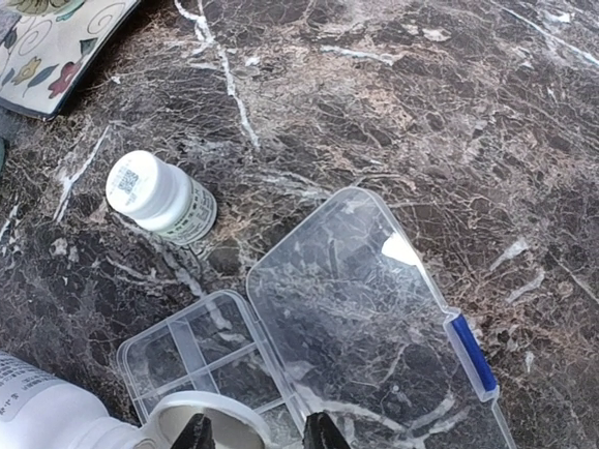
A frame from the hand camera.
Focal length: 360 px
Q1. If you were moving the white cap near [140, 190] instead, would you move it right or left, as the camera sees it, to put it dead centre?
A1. Right

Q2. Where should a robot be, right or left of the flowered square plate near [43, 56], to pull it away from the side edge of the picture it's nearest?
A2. Right

